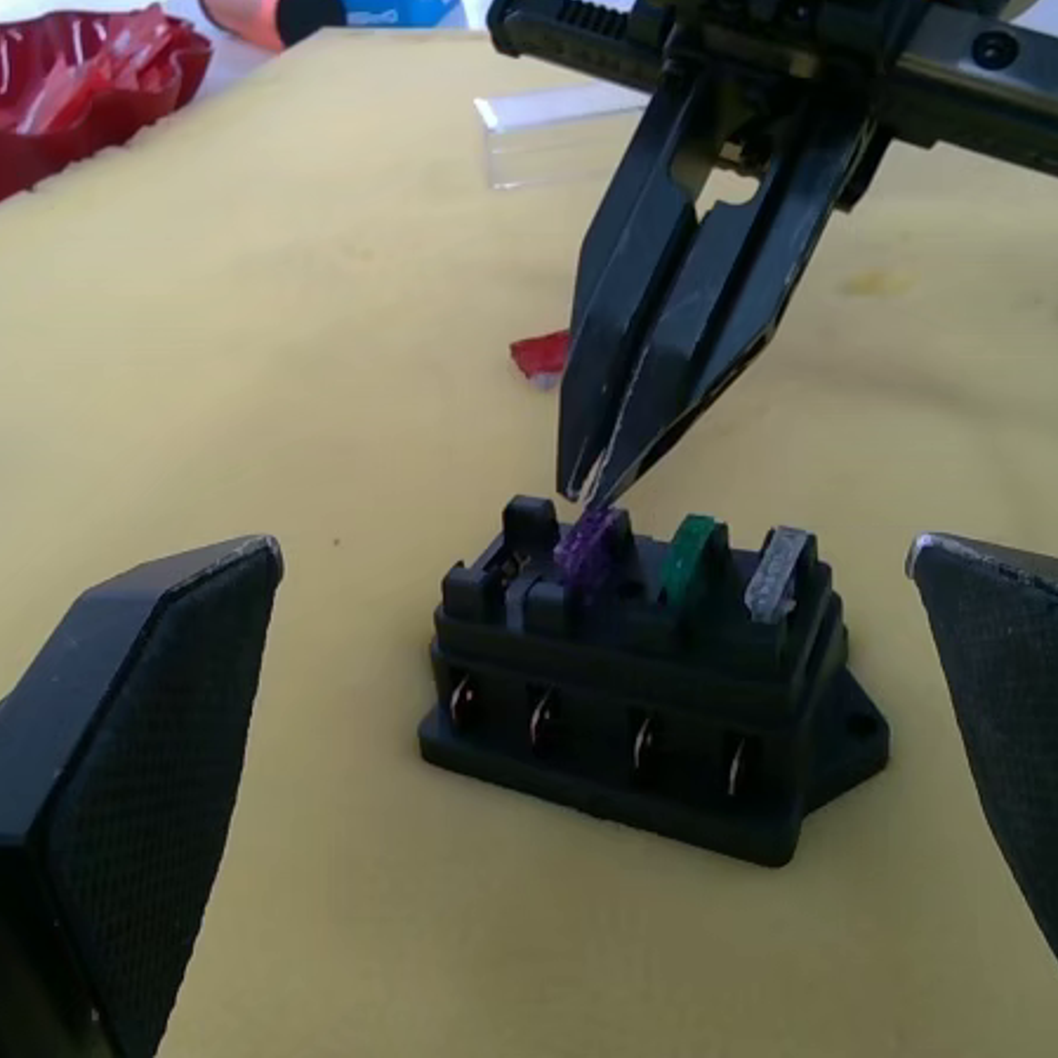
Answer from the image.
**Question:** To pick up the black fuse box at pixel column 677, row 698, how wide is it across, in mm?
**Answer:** The real width of the black fuse box at pixel column 677, row 698 is roughly 49mm.

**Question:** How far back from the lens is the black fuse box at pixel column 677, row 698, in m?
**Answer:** Along the camera's viewing axis, the black fuse box at pixel column 677, row 698 is 0.139m out.

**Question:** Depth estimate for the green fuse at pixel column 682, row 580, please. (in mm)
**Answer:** From where the picture was taken, the green fuse at pixel column 682, row 580 is about 141mm away.

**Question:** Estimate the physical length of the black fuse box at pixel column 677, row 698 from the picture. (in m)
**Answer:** End to end, the black fuse box at pixel column 677, row 698 spans about 0.074m.

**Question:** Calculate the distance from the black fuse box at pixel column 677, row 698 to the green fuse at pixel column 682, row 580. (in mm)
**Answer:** The actual distance between the black fuse box at pixel column 677, row 698 and the green fuse at pixel column 682, row 580 is close to 18mm.

